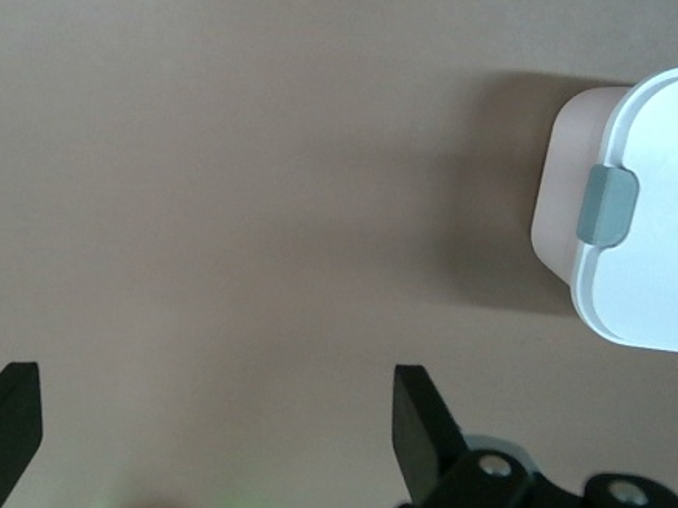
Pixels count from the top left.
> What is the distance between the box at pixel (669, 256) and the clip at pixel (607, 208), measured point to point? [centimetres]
7.4 cm.
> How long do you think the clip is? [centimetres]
6.5 cm.
